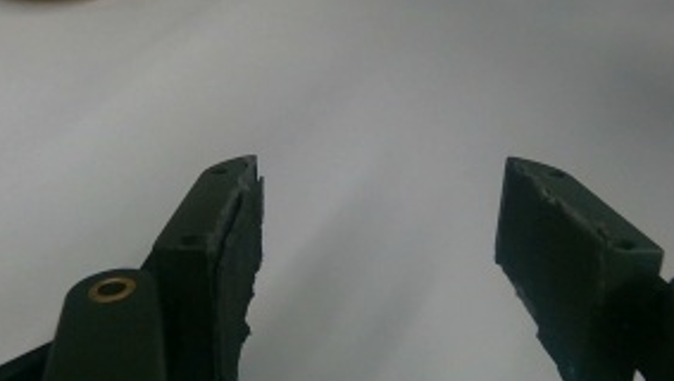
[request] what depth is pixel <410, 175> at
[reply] ~8.4 inches
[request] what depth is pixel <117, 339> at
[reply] ~2.4 inches
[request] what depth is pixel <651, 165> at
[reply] ~9.2 inches
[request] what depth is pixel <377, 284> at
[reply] ~7.4 inches
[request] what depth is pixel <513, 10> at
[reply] ~10.7 inches
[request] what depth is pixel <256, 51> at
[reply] ~9.1 inches
